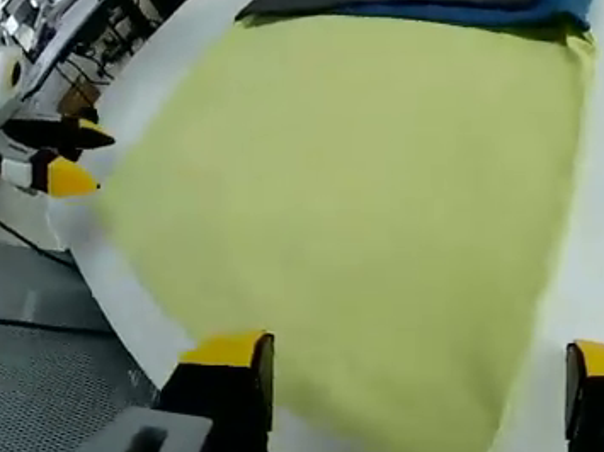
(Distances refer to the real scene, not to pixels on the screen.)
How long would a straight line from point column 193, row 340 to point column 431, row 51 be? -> 22.6 centimeters
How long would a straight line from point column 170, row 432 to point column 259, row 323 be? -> 10.7 centimeters
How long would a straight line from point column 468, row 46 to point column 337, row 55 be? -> 9.5 centimeters
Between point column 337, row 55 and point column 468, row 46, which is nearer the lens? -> Point column 468, row 46
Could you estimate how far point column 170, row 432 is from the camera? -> 6.7 centimeters
